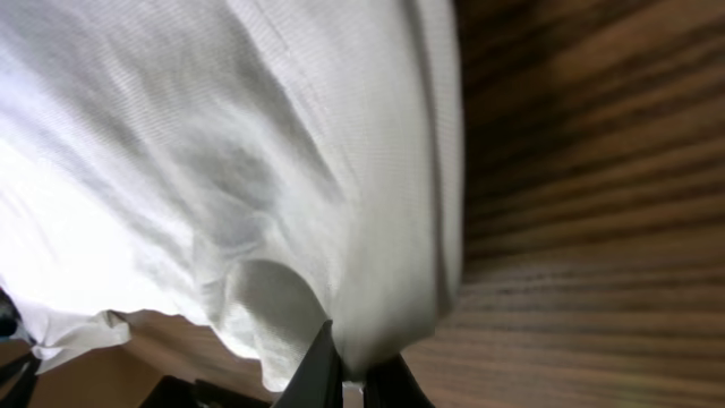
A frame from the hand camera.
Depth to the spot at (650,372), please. I'd say 3.1 inches.
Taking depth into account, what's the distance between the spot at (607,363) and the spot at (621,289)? They're about 1.1 inches apart.
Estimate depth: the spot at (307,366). Maybe 2.6 inches.
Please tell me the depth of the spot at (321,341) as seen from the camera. It's about 3.1 inches away.
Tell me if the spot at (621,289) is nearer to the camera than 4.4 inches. Yes.
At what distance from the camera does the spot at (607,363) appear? Its depth is about 3.2 inches.
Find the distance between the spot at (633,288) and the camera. Looks like 2.5 inches.
